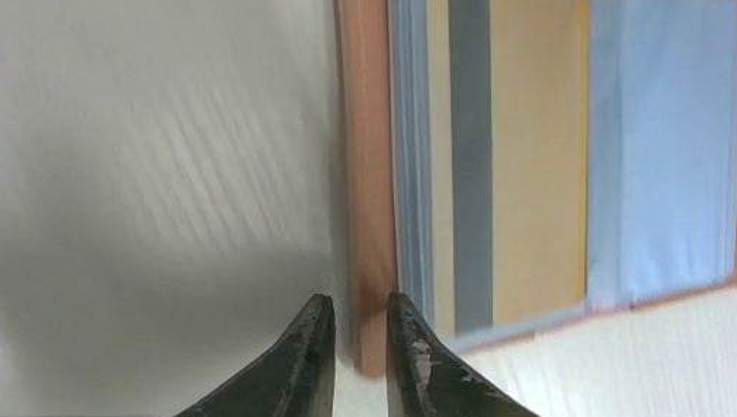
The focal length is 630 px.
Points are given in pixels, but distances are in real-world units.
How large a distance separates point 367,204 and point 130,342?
60 mm

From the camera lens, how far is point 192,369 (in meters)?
0.137

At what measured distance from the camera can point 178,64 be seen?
0.130 meters

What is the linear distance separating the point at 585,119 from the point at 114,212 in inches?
4.89

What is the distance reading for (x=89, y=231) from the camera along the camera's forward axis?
0.124m

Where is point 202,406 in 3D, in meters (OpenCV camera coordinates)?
(-0.022, 0.026, 0.082)

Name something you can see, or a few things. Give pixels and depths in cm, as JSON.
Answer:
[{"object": "yellowish credit card", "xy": [534, 156], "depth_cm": 16.6}]

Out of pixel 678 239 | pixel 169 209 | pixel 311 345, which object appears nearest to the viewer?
pixel 311 345

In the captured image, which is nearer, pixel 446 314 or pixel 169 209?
pixel 169 209

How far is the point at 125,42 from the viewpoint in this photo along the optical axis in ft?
0.409

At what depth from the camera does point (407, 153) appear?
0.150m

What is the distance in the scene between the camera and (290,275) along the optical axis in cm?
14.6

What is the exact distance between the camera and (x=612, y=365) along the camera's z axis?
0.676 feet

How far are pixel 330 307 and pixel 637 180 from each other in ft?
0.350

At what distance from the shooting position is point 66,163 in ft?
0.398

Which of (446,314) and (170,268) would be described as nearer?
(170,268)

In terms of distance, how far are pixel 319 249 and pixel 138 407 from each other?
5.3 centimetres

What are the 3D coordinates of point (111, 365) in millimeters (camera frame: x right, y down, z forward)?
(-53, 33, 128)
